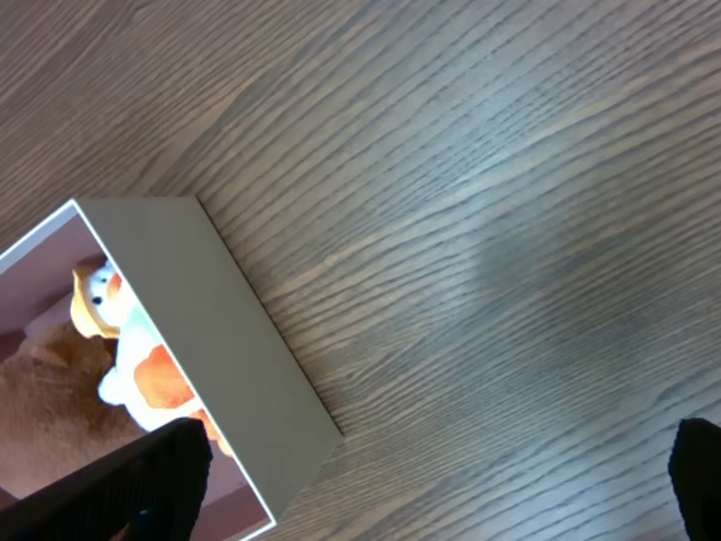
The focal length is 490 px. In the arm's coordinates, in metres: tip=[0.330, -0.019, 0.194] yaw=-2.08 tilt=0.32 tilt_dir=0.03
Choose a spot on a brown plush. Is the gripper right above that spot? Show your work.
Brown plush: at (44, 427)
Spot straight below the gripper: (492, 275)
Error right in the image ≈ -0.261 m
Error up in the image ≈ -0.090 m
Image right, in the arm's axes = (cos(yaw), sin(yaw)) = (cos(-2.08), sin(-2.08)) = (-0.487, -0.873)
Image up, in the arm's axes = (-sin(yaw), cos(yaw)) = (0.873, -0.487)
Move = error right * image right + error up * image up = -0.261 * (-0.487, -0.873) + (-0.090) * (0.873, -0.487) = (0.049, 0.272) m
New position = tip + move = (0.330, -0.019) + (0.049, 0.272) = (0.379, 0.253) m
Length of the move = sqrt(0.049^2 + 0.272^2) = 0.276 m
Lined up (within 0.02 m)? 0.276 >= 0.02, so no
